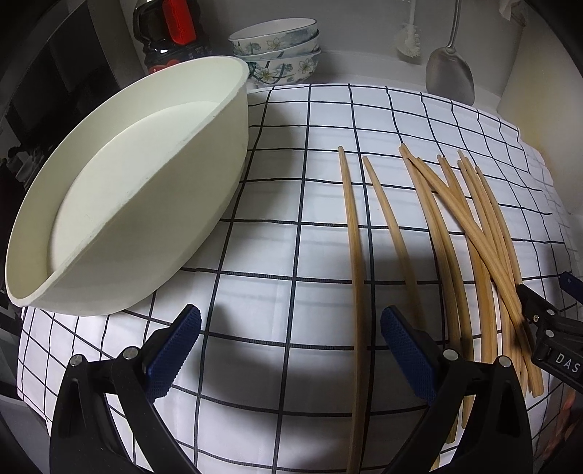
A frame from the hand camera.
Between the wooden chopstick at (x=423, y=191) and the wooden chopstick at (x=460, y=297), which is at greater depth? the wooden chopstick at (x=423, y=191)
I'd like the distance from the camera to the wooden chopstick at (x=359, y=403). 9.5 cm
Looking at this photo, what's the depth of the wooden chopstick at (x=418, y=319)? 11.3 cm
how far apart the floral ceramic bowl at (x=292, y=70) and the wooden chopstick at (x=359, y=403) 32.4 cm
